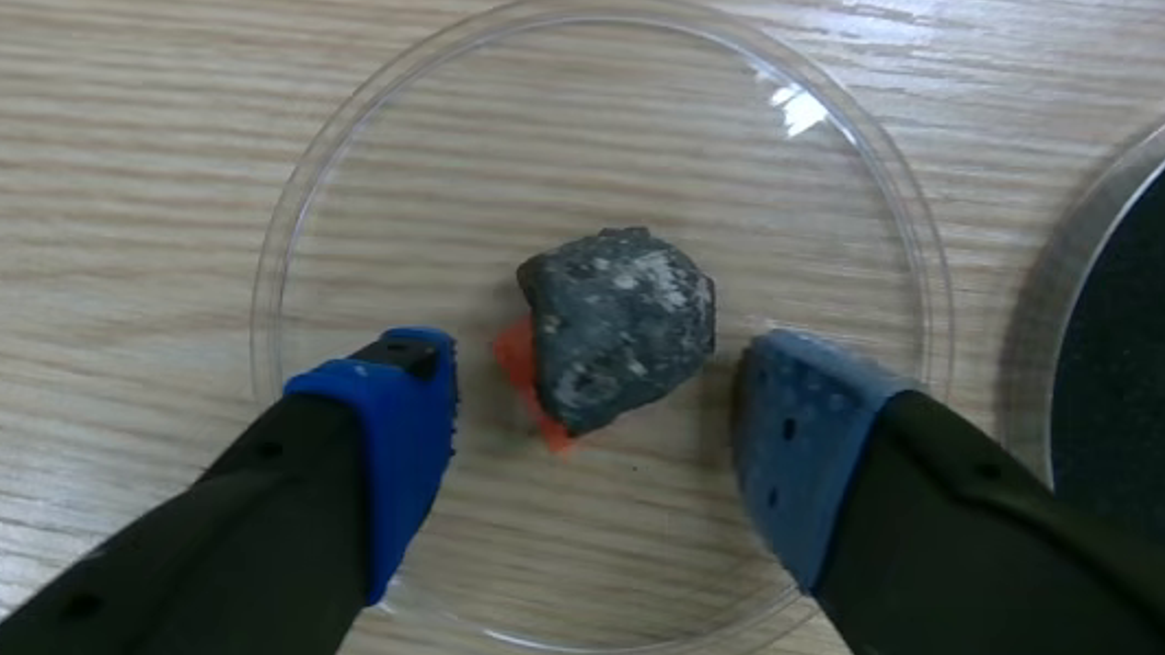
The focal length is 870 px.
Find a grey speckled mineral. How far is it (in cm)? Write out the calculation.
Pixel: (616, 325)
Opposite edges: (565, 244), (645, 403)
Size in pixels = sqrt((645 - 565)**2 + (403 - 244)**2) = 178 px
Actual size ~ 2.1 cm
Depth = focal length * actual size / size in pixels = 870 * 2.1 / 178 = 10.3 cm
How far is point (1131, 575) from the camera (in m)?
0.07
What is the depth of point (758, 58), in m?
0.12
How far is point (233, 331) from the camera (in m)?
0.13
